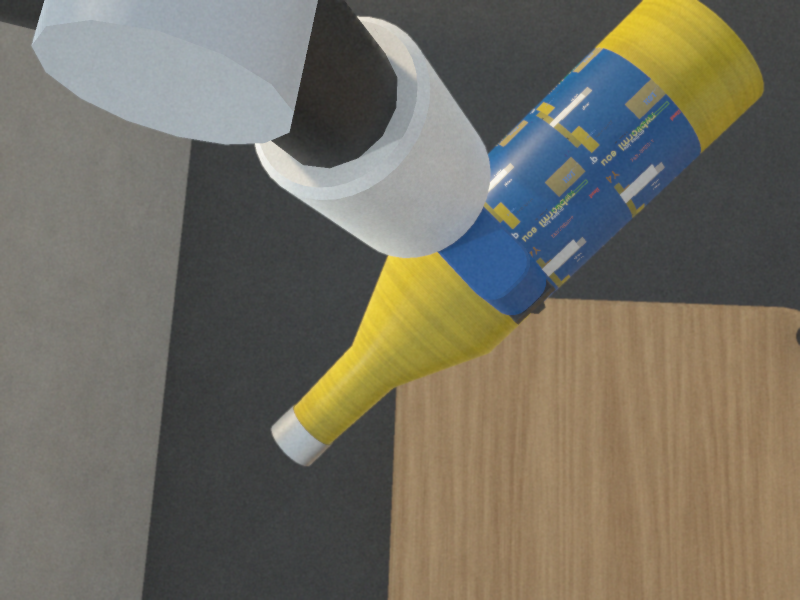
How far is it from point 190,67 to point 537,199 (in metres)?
0.236

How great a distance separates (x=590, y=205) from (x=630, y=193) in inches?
0.85

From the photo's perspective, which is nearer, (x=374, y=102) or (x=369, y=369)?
(x=374, y=102)

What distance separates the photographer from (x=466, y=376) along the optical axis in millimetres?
746

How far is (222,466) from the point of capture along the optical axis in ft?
3.873

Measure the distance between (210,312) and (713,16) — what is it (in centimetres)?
98.8

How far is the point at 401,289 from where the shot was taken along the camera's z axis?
0.386 metres

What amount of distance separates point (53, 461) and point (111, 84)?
758 millimetres

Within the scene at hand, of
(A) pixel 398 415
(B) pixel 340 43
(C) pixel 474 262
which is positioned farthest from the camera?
(A) pixel 398 415

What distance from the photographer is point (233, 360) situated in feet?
3.972

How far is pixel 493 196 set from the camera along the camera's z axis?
375 mm

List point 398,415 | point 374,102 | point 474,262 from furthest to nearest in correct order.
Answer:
1. point 398,415
2. point 474,262
3. point 374,102

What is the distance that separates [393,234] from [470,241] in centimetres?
3.8

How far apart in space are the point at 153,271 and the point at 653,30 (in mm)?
901

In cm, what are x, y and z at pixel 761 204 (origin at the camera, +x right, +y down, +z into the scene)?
(58.7, -15.5, 125.7)

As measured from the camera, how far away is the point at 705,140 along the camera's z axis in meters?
0.377

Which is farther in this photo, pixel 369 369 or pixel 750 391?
pixel 750 391

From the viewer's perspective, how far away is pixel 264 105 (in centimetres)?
17.1

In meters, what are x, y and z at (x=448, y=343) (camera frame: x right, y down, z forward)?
(0.024, 0.022, 0.387)

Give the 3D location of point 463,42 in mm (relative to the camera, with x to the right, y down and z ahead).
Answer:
(107, -436, 1311)

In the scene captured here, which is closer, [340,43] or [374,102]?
[340,43]

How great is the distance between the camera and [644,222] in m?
1.252

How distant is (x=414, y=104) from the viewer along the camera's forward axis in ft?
0.758
